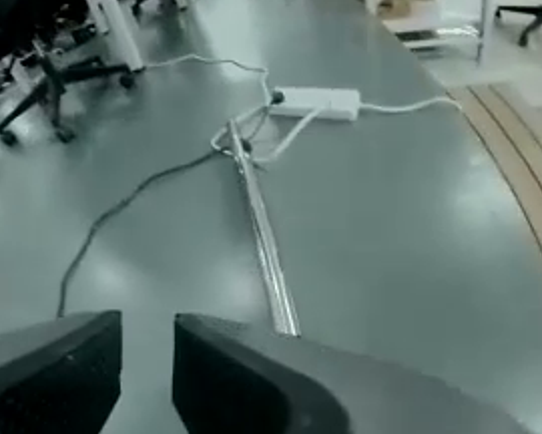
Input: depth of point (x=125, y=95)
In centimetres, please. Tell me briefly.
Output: The estimated depth of point (x=125, y=95) from the camera is 102.7 centimetres.
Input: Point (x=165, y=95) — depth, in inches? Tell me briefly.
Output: Along the camera's viewing axis, point (x=165, y=95) is 38.0 inches out.
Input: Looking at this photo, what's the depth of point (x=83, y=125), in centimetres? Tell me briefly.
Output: Point (x=83, y=125) appears at a camera distance of 92.3 centimetres.
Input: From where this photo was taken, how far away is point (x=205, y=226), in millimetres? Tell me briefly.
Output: Point (x=205, y=226) sits 589 millimetres from the camera.
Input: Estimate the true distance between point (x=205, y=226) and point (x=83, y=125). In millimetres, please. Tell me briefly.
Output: The distance separating point (x=205, y=226) and point (x=83, y=125) is roughly 728 millimetres.
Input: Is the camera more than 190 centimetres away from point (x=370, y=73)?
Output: no
